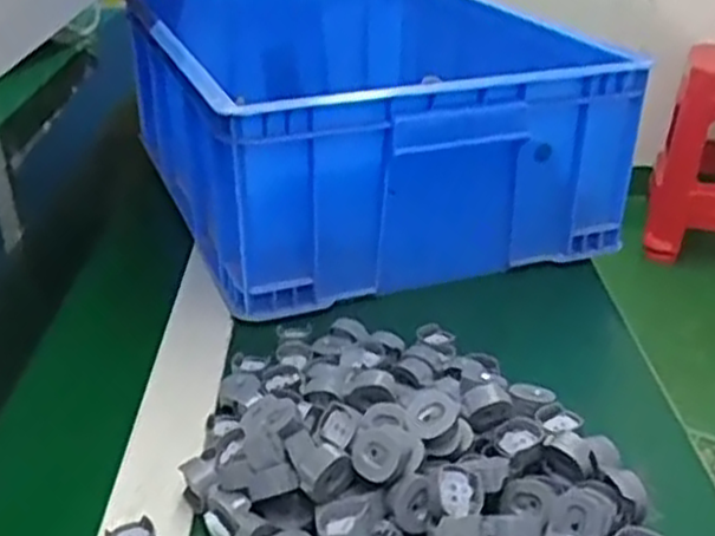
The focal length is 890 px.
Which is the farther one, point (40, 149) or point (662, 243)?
point (662, 243)

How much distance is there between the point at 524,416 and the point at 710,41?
1.998 metres

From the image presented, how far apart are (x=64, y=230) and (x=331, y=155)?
40.03 inches

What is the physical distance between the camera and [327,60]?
1.030 meters

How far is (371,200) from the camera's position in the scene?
65.6 cm

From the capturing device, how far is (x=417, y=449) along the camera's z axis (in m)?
0.464

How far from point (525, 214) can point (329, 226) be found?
0.551 ft

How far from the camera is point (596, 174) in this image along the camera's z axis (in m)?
0.726

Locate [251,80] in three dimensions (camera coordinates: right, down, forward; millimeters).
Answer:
(-124, -218, 1035)

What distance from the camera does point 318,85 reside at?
1.032 m

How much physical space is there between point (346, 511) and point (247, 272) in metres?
0.246

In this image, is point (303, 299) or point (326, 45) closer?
point (303, 299)

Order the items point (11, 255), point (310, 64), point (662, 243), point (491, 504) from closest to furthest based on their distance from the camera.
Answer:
point (491, 504) < point (310, 64) < point (11, 255) < point (662, 243)

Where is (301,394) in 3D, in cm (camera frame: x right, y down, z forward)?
(-3.4, 7.7, 54.2)

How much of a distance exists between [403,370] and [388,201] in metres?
0.148

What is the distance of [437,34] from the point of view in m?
0.968

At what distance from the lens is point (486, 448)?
51.8cm

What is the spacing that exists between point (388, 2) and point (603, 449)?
67.0cm

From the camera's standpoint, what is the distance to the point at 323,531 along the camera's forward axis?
1.420 feet

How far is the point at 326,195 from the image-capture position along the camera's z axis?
64.0cm

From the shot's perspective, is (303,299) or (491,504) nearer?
(491,504)

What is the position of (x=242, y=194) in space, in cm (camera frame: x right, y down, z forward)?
(-8.0, -5.2, 62.0)

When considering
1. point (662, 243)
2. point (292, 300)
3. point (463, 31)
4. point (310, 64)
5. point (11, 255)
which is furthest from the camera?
point (662, 243)
